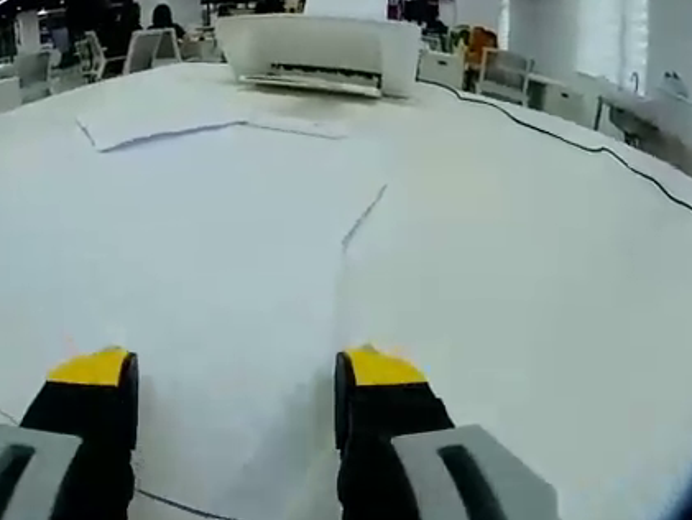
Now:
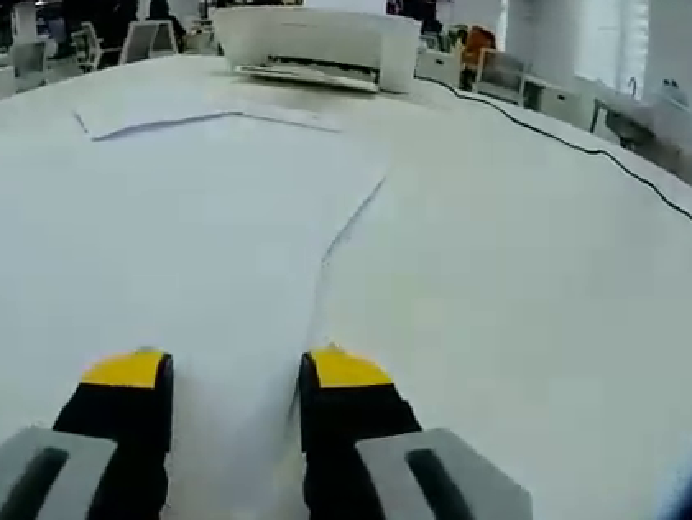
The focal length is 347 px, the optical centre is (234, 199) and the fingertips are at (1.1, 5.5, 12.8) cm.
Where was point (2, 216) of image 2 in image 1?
[15, 228]
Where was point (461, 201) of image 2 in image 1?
[463, 204]
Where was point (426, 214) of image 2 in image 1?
[430, 218]
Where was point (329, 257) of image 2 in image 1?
[343, 262]
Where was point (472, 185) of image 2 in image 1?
[475, 188]
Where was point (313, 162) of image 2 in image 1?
[318, 170]
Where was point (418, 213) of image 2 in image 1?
[421, 217]
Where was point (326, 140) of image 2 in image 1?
[330, 147]
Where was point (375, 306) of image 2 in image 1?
[386, 308]
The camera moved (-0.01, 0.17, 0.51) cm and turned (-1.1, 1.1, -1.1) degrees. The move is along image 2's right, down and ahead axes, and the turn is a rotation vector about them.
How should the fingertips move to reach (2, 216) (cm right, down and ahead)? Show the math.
In image 1: (15, 228)
Lens distortion: too large to triangulate
Depth ~ 21.5 cm
Right of the camera ~ -17.2 cm
Down from the camera ~ 1.3 cm
From the fingertips = (right, down, depth) - fingertips = (-17.2, 1.3, 21.5) - (1.1, 5.5, 12.8) = (-18.3, -4.2, 8.7) cm
If I closed now, would that point be between the fingertips? no
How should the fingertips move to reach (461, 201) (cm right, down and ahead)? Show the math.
In image 1: (463, 204)
Lens distortion: too large to triangulate
Depth ~ 22.5 cm
Right of the camera ~ 17.4 cm
Down from the camera ~ 0.2 cm
From the fingertips = (right, down, depth) - fingertips = (17.4, 0.2, 22.5) - (1.1, 5.5, 12.8) = (16.3, -5.3, 9.7) cm
If I closed now, would that point be between the fingertips? no
